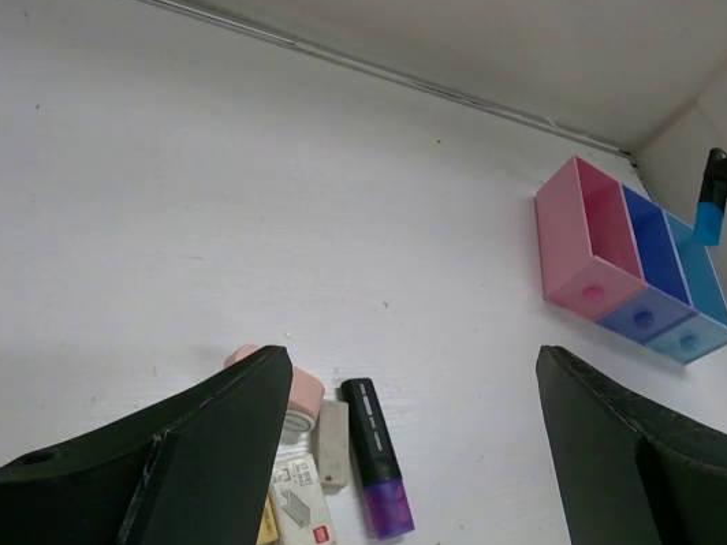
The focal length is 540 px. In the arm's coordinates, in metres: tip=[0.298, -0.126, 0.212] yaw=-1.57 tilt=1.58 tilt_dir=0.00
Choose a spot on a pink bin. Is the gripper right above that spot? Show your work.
Pink bin: pixel (591, 268)
Going straight down, the gripper lands at: (230, 534)
Error right in the image ≈ 0.267 m
Error up in the image ≈ 0.266 m
Image right, in the arm's axes = (cos(yaw), sin(yaw)) = (cos(-1.57), sin(-1.57)) = (0.001, -1.000)
Image up, in the arm's axes = (-sin(yaw), cos(yaw)) = (1.000, 0.001)
Move = error right · image right + error up · image up = 0.267 · (0.001, -1.000) + 0.266 · (1.000, 0.001) = (0.266, -0.267) m
Target = tip + move = (0.298, -0.126) + (0.266, -0.267) = (0.564, -0.393) m
Distance to move = √(0.266² + (-0.267)²) = 0.377 m
Lined up (within 0.02 m)? 0.377 ≥ 0.02, so no
